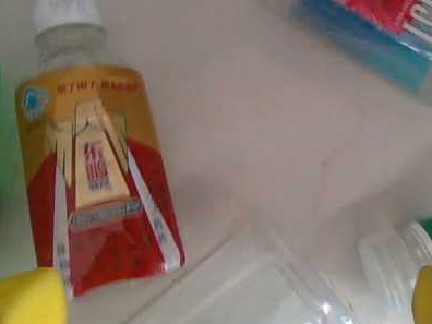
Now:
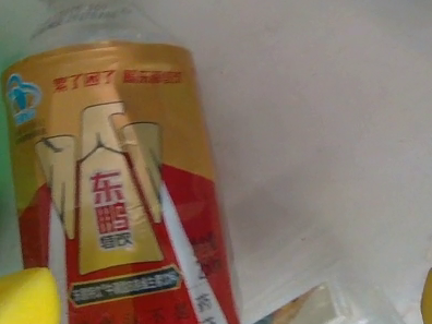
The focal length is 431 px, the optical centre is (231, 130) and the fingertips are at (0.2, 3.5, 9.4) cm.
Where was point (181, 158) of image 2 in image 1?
[139, 135]
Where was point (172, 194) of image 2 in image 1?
[134, 156]
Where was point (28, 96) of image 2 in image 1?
[39, 98]
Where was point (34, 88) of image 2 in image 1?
[44, 93]
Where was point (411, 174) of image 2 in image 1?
[299, 157]
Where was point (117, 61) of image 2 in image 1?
[97, 75]
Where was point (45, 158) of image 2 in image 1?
[51, 136]
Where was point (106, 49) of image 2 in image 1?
[90, 68]
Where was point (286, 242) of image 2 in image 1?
[216, 212]
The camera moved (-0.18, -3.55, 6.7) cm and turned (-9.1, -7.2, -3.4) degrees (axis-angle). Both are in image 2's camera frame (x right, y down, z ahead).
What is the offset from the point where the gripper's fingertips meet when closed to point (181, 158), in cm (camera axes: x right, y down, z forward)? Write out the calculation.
In image 1: (139, 135)
Lens distortion: small
Without the rotation = (139, 135) rotated by (9.1, 7.2, 3.4) degrees = (196, 63)
Shift in y = 63 - 158 = -95 px
Pixels from centre = 63 - 130 = -67 px
Depth = (focal length * move down - pixels from centre * move ahead) / shift = (431 * (-3.55) - (-67) * 6.7) / (-95) = (-1530.05 - (-448.9)) / (-95) = -1081.15 / (-95) = 11.4 cm
Right of the camera = (x - centre x) * depth / focal length = (181 - 231) * 11.4 / 431 = -1.3 cm
Down from the camera = (y - centre y) * depth / focal length = (158 - 130) * 11.4 / 431 = 0.7 cm
From the fingertips = (right, down, depth) - fingertips = (-1.3, 0.7, 11.4) - (0.2, 3.5, 9.4) = (-1.5, -2.8, 2.0) cm
Would the fingertips close on that exact spot? no
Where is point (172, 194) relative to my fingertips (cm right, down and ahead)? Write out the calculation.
In image 1: (134, 156)
Lens distortion: small
Without the rotation = (134, 156) rotated by (9.1, 7.2, 3.4) degrees = (190, 83)
Shift in y = 83 - 194 = -111 px
Pixels from centre = 83 - 130 = -47 px
Depth = (focal length * move down - pixels from centre * move ahead) / shift = (431 * (-3.55) - (-47) * 6.7) / (-111) = (-1530.05 - (-314.9)) / (-111) = -1215.15 / (-111) = 10.9 cm
Right of the camera = (x - centre x) * depth / focal length = (172 - 231) * 10.9 / 431 = -1.5 cm
Down from the camera = (y - centre y) * depth / focal length = (194 - 130) * 10.9 / 431 = 1.6 cm
From the fingertips = (right, down, depth) - fingertips = (-1.5, 1.6, 10.9) - (0.2, 3.5, 9.4) = (-1.7, -1.9, 1.5) cm
Would the fingertips close on that exact spot? no
